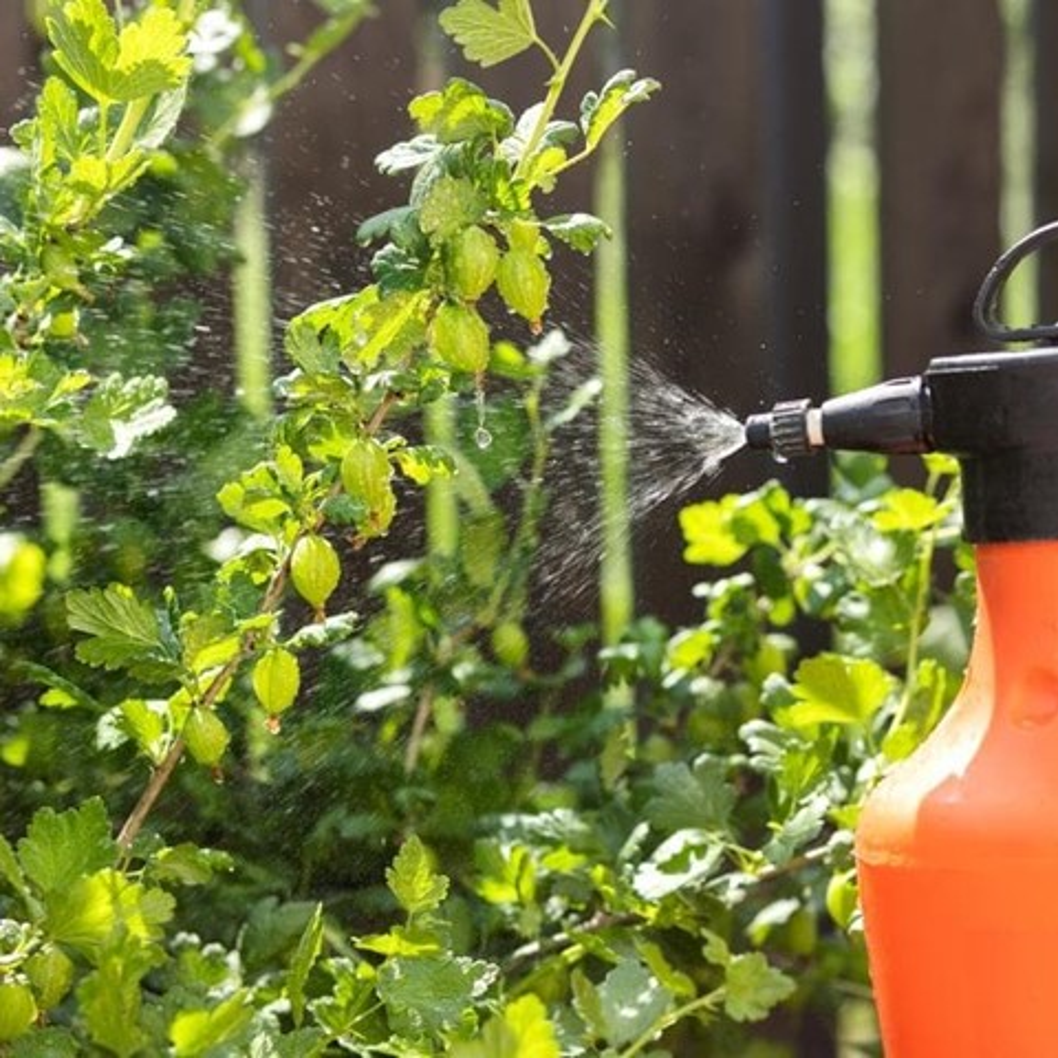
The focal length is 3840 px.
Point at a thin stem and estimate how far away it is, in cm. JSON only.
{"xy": [228, 666], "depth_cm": 114.1}
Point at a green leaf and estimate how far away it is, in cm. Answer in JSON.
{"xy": [836, 691], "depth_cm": 131.6}
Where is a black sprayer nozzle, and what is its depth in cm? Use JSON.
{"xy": [847, 424], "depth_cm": 118.1}
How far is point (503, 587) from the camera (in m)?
1.492
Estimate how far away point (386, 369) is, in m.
1.131
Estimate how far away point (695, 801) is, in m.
1.323
